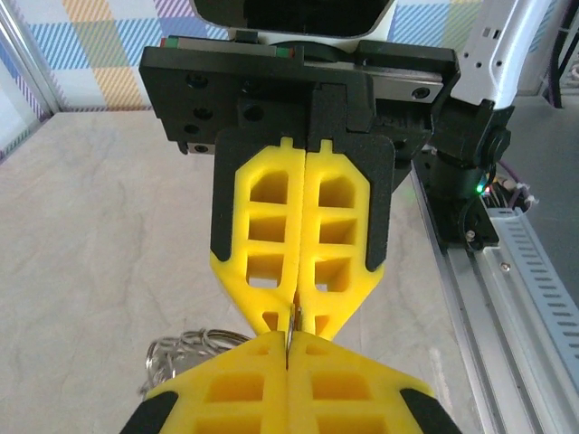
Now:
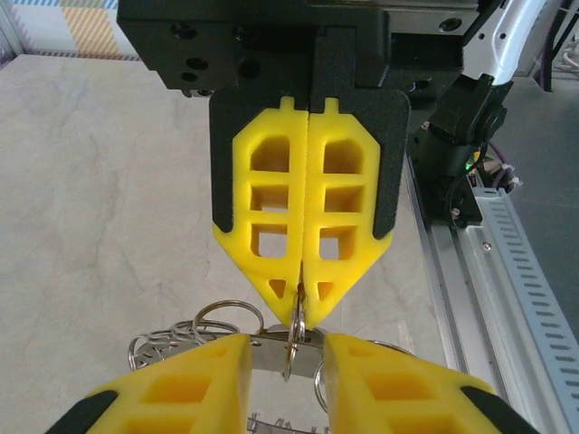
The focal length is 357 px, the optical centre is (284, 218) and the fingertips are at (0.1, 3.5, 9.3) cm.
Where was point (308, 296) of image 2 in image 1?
[303, 328]
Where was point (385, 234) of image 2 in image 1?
[378, 266]
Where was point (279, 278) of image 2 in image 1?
[272, 310]
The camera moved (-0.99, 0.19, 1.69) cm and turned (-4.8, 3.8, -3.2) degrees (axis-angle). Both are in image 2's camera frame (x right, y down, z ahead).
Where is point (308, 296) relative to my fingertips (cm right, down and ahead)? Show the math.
Same point in image 1: (303, 328)
Lens distortion: small
Corrected for the turn = (303, 328) rotated by (4.8, -3.8, 3.2) degrees = (274, 296)
Shift in x = 274 - 308 = -34 px
Pixels from centre = 274 - 284 = -10 px
Depth = (focal length · move right - pixels from centre · move ahead) / shift = (357 · (-0.99) - (-10) · 1.69) / (-34) = (-353.43 - (-16.9)) / (-34) = -336.53 / (-34) = 9.9 cm
Right of the camera = (x - centre x) · depth / focal length = (308 - 284) · 9.9 / 357 = 0.7 cm
Down from the camera = (y - centre y) · depth / focal length = (296 - 218) · 9.9 / 357 = 2.2 cm
From the fingertips = (right, down, depth) - fingertips = (0.7, 2.2, 9.9) - (0.1, 3.5, 9.3) = (0.6, -1.3, 0.6) cm
Between the fingers? maybe
